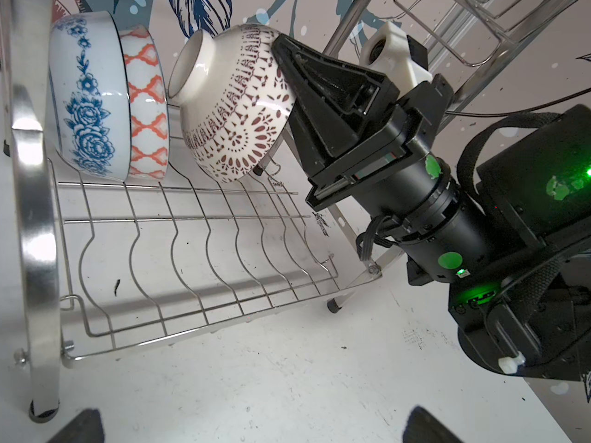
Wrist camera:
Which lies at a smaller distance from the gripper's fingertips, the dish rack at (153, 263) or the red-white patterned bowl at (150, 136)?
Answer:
the red-white patterned bowl
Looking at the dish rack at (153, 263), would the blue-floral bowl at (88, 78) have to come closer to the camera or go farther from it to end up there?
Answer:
farther
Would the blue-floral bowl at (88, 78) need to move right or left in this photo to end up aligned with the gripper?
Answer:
right
